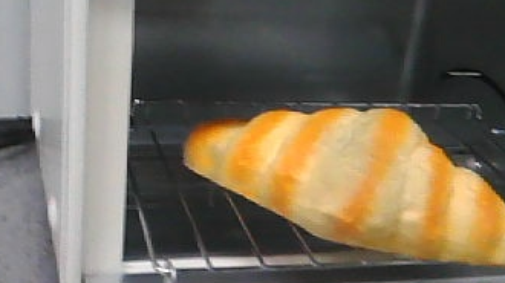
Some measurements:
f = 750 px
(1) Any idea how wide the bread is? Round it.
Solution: 6 centimetres
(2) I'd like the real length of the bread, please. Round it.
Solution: 14 centimetres
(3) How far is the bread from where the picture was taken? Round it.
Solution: 31 centimetres
